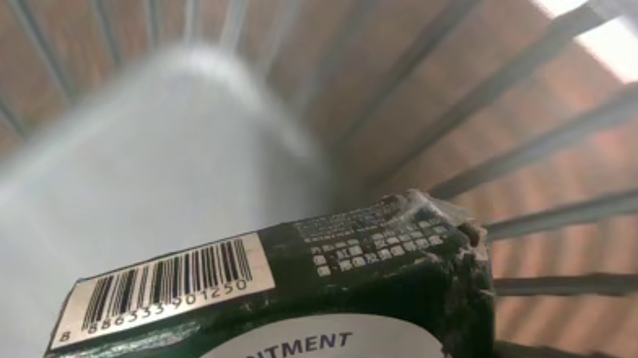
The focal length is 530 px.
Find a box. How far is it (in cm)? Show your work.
Location: (269, 357)
Edges: (52, 336), (492, 336)
Size in pixels = 492 - 52 = 440 px
Real size ≈ 6.3 cm
Distance = focal length · real size / size in pixels = 530 · 6.3 / 440 = 7.6 cm
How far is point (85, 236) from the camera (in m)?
0.327
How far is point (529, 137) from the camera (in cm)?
23.1
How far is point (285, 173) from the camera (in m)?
0.363
